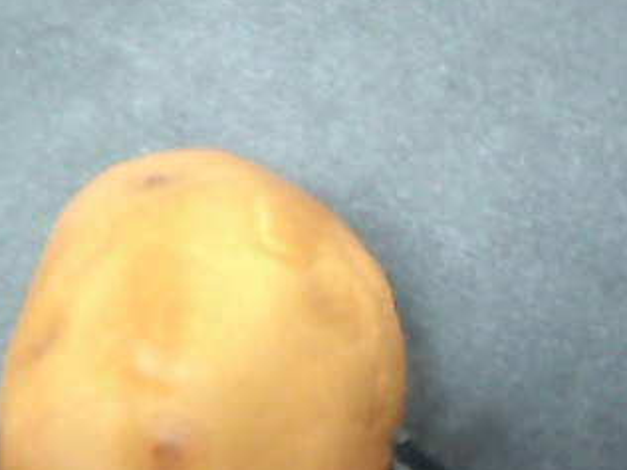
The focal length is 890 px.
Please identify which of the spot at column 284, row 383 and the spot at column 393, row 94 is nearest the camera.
The spot at column 284, row 383 is nearer.

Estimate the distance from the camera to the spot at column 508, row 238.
18cm or so.

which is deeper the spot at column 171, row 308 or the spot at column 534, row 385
the spot at column 534, row 385

